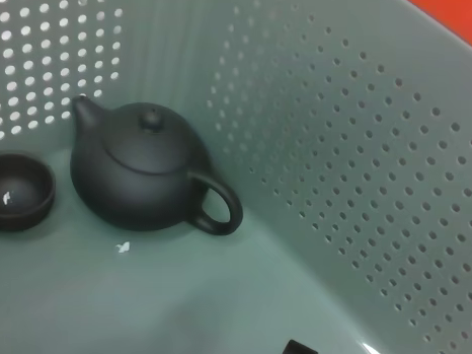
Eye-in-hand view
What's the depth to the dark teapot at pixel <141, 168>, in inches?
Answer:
The camera is separated from the dark teapot at pixel <141, 168> by 13.0 inches.
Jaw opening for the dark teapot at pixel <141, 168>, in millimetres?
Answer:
The breadth of the dark teapot at pixel <141, 168> is about 80 millimetres.
